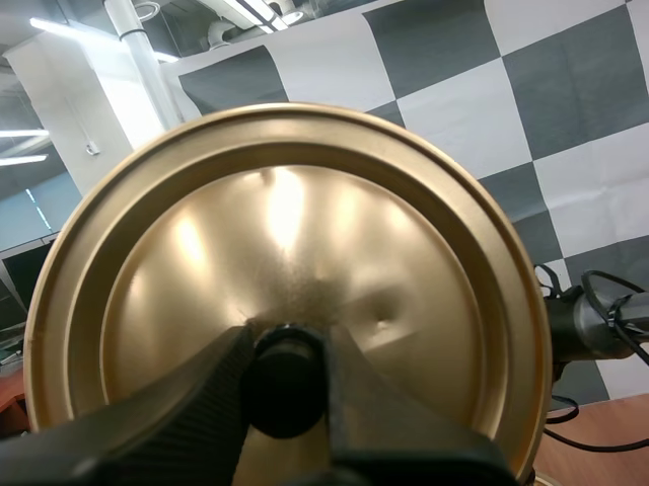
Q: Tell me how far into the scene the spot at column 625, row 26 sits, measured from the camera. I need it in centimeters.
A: 51.4 cm
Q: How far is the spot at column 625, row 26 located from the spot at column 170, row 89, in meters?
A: 0.661 m
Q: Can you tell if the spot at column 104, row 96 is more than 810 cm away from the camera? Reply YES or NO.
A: NO
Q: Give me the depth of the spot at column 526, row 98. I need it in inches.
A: 22.1 in
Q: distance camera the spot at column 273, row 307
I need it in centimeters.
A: 14.4 cm
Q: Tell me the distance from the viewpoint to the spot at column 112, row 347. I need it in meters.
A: 0.148 m
